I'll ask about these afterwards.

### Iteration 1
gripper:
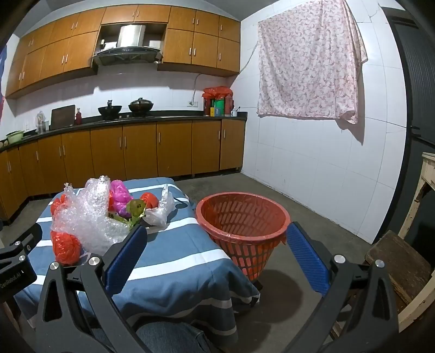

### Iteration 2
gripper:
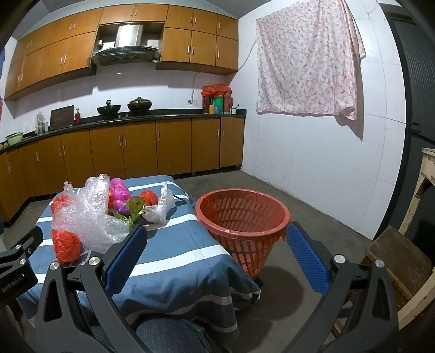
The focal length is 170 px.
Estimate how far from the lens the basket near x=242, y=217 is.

24.9 in

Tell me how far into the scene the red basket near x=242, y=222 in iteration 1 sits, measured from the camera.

24.8 in

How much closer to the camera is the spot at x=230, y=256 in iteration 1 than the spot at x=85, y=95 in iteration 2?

45.2 in

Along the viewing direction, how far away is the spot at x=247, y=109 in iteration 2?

83.0 in

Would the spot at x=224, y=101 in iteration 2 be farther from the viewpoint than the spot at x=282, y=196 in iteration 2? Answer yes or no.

yes

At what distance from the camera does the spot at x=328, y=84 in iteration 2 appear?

40.1 in

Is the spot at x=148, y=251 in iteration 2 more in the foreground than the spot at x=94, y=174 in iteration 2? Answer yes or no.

yes

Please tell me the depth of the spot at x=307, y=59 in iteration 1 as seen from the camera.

44.5 in

